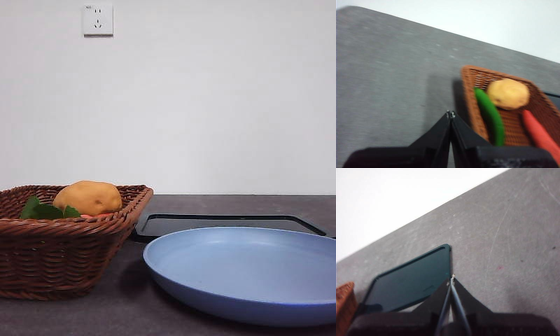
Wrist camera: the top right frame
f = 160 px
<question>Seen from the camera, which is farther off, the brown wicker basket seen at [476, 74] or the yellow-brown potato seen at [508, 94]?</question>
<answer>The brown wicker basket</answer>
<question>Measure the carrot seen at [540, 134] to the yellow-brown potato seen at [508, 94], straight line.</question>
<answer>~9.0cm</answer>
<question>Camera distance of the carrot seen at [540, 134]?</question>
<answer>~28.0cm</answer>
<question>How much farther off is the point at [345, 102] than the point at [441, 121]?</question>
<answer>~15.0cm</answer>
<question>Could you check which is nearer to the camera, the point at [345, 93] or the point at [394, 78]?</question>
<answer>The point at [345, 93]</answer>
<question>From the camera, how far is the point at [395, 94]?</question>
<answer>~31.1cm</answer>
<question>Going by depth from the camera, is the point at [343, 43] the nearer one relative to the point at [448, 152]? True or false?</question>
<answer>False</answer>
